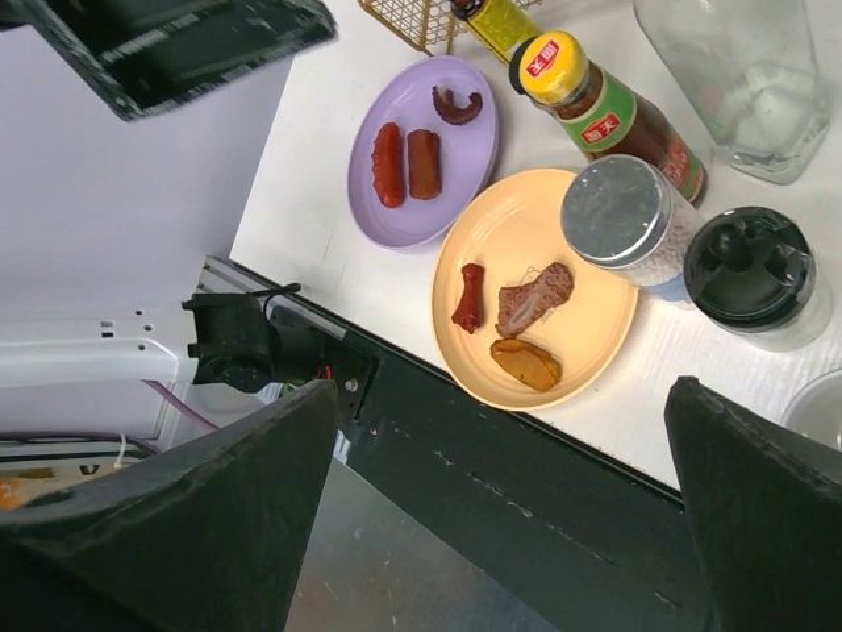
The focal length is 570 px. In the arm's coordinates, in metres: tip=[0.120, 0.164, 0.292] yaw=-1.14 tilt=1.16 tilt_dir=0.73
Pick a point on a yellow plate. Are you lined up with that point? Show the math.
Yellow plate: pixel (507, 236)
Spot straight below the gripper: (748, 412)
Error right in the picture ≈ -0.189 m
Error up in the picture ≈ 0.159 m
Picture right, in the arm's axes = (cos(yaw), sin(yaw)) = (cos(-1.14), sin(-1.14)) = (0.418, -0.909)
Picture up, in the arm's axes = (-sin(yaw), cos(yaw)) = (0.909, 0.418)
Move = error right × picture right + error up × picture up = -0.189 × (0.418, -0.909) + 0.159 × (0.909, 0.418) = (0.066, 0.238) m
Target = tip + move = (0.120, 0.164) + (0.066, 0.238) = (0.186, 0.402) m
Distance to move = √(0.066² + 0.238²) = 0.247 m
Lined up (within 0.02 m)? 0.247 ≥ 0.02, so no
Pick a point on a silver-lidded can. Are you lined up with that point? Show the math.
Silver-lidded can: pixel (630, 223)
Spot straight below the gripper: (748, 412)
Error right in the picture ≈ -0.016 m
Error up in the picture ≈ 0.091 m
Picture right, in the arm's axes = (cos(yaw), sin(yaw)) = (cos(-1.14), sin(-1.14)) = (0.418, -0.909)
Picture up, in the arm's axes = (-sin(yaw), cos(yaw)) = (0.909, 0.418)
Move = error right × picture right + error up × picture up = -0.016 × (0.418, -0.909) + 0.091 × (0.909, 0.418) = (0.076, 0.053) m
Target = tip + move = (0.120, 0.164) + (0.076, 0.053) = (0.196, 0.217) m
Distance to move = √(0.076² + 0.053²) = 0.093 m
Lined up (within 0.02 m)? 0.093 ≥ 0.02, so no
